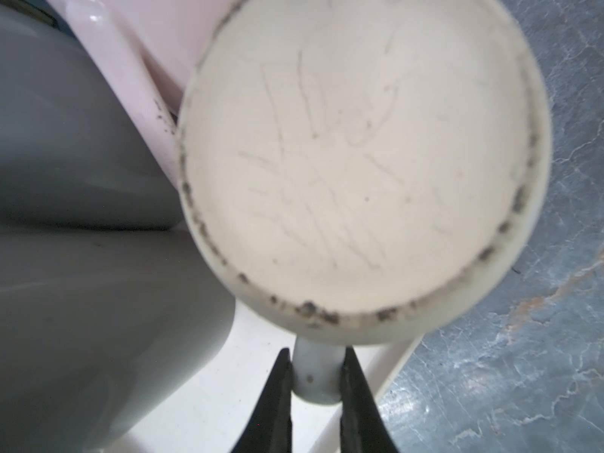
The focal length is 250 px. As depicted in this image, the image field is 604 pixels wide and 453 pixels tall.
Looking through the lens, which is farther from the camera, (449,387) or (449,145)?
(449,387)

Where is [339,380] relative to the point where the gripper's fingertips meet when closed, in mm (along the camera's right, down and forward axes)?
(7, -2, -14)

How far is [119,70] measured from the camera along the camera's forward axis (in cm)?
8.3

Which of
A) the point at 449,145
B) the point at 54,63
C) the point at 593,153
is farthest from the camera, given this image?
the point at 593,153

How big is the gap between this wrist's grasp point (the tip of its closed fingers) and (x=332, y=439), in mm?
70

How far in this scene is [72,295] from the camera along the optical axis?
3.12 inches

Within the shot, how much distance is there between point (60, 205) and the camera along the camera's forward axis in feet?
0.318

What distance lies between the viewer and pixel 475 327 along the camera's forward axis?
0.417 feet

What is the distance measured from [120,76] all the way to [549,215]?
0.622 feet

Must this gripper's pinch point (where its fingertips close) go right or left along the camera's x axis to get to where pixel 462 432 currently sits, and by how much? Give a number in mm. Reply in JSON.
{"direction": "right", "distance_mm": 75}

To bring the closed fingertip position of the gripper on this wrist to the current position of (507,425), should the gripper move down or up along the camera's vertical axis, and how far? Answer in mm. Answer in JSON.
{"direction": "down", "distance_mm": 42}

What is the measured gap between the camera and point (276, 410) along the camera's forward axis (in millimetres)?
69

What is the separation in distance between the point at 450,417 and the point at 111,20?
0.203 m

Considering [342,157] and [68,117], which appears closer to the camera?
[342,157]

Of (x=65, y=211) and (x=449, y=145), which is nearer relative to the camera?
(x=449, y=145)

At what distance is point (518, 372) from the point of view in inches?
4.80

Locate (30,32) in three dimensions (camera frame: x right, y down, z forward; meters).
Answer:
(-0.086, -0.057, 0.084)

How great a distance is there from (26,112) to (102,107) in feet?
0.071

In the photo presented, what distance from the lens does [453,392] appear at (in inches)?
5.04

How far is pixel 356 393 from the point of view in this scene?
0.073 m

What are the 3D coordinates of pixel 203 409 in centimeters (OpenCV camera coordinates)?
(-5.7, 10.0, 15.5)

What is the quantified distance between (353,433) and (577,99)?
174mm

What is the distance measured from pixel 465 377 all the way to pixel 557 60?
15.7 centimetres

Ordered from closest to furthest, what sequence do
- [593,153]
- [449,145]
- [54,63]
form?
[449,145], [54,63], [593,153]

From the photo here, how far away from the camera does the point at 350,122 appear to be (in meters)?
0.053

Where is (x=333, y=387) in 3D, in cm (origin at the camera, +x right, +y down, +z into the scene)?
(1.0, 4.7, 8.1)

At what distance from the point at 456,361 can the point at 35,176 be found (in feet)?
0.616
